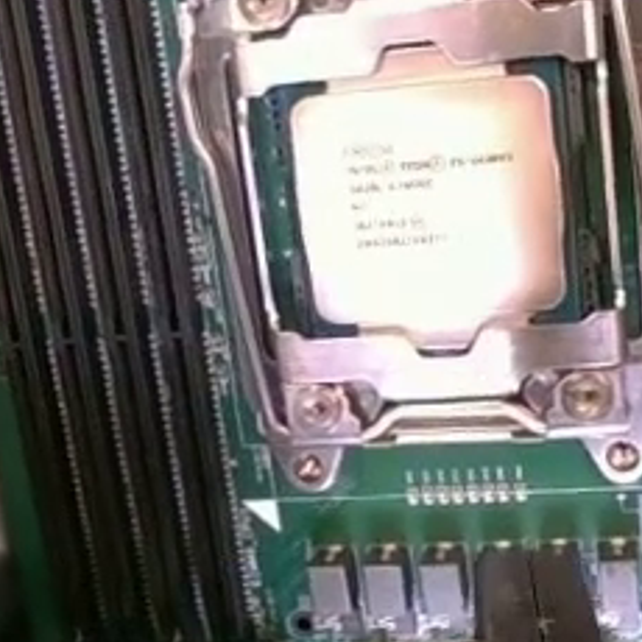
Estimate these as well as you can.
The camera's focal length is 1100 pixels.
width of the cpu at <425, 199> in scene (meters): 0.04
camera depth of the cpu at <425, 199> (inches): 7
